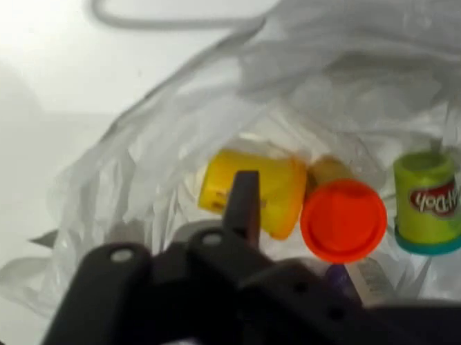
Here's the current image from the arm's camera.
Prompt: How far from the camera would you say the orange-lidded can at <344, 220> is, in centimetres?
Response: 29.3

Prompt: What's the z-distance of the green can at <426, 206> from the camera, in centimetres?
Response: 31.9

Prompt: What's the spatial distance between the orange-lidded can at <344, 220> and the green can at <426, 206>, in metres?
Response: 0.060

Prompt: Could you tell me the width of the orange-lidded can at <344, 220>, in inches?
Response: 2.0

